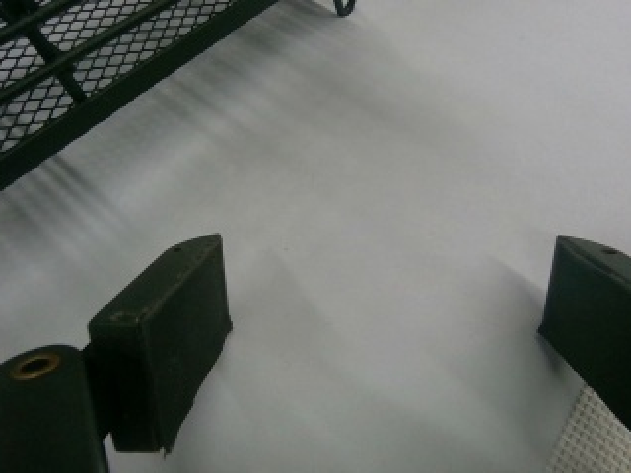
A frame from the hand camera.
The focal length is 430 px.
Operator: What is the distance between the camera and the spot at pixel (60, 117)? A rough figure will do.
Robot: 99 mm.
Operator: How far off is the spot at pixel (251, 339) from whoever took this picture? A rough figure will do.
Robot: 103 mm.
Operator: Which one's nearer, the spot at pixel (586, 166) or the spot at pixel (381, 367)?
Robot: The spot at pixel (381, 367).
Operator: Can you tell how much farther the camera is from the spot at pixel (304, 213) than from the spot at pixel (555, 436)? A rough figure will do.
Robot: 31 mm.
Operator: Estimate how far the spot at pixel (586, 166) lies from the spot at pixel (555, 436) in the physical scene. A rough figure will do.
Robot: 76 mm.
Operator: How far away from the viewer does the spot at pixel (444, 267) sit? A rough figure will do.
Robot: 108 mm.
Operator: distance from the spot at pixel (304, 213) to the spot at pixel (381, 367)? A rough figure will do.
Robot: 46 mm.
